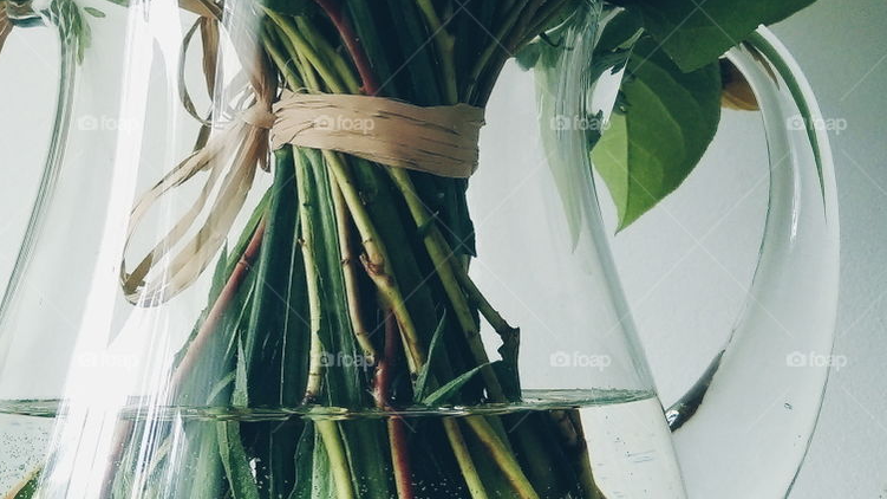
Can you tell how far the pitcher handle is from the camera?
About 39.3 cm.
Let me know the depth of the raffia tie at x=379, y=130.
About 33.4 cm.
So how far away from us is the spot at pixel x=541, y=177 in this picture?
About 35.5 cm.
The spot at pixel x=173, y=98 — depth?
About 34.4 cm.
